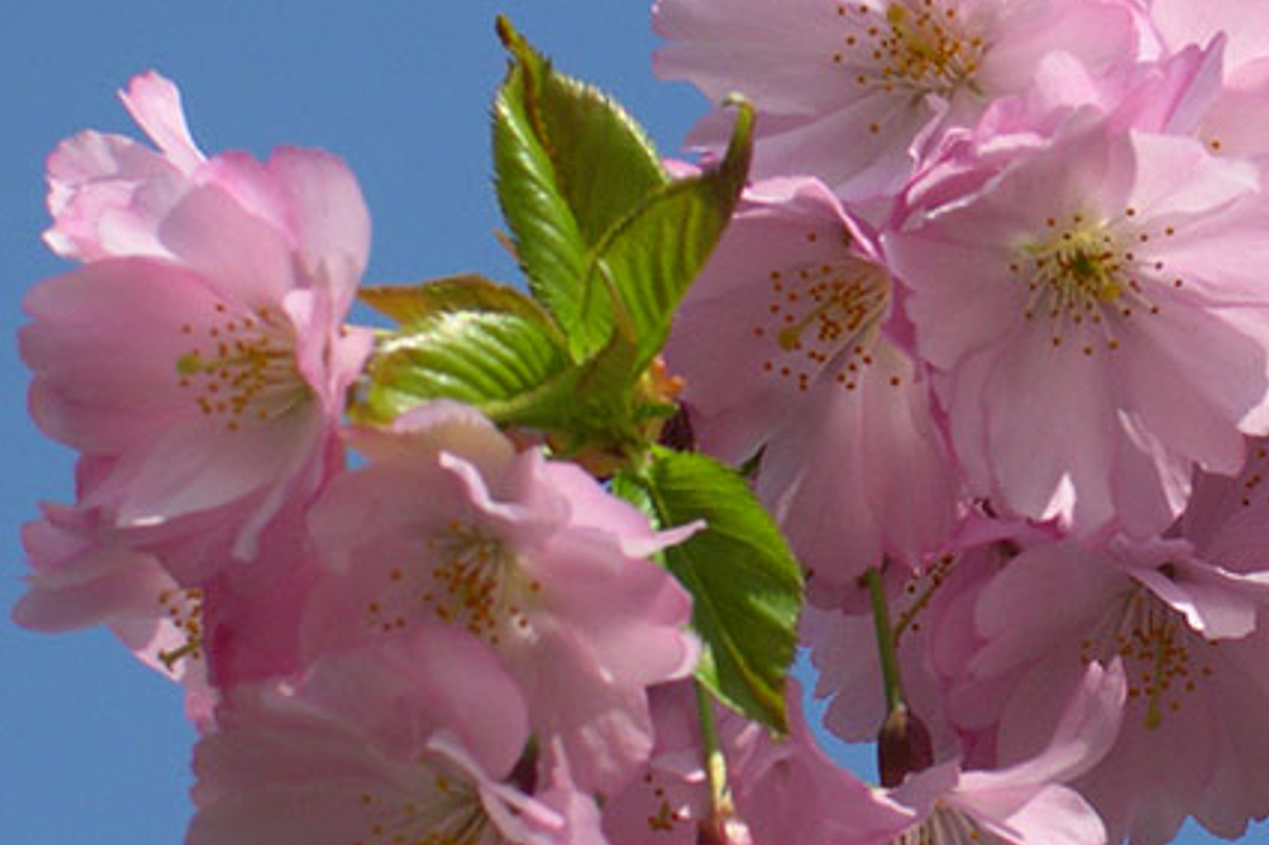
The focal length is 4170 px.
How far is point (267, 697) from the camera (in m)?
0.380
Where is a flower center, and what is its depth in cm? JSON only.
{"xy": [461, 586], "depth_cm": 38.0}
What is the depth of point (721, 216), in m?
0.393
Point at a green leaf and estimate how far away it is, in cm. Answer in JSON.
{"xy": [565, 180], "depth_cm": 40.7}
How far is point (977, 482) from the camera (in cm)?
40.7
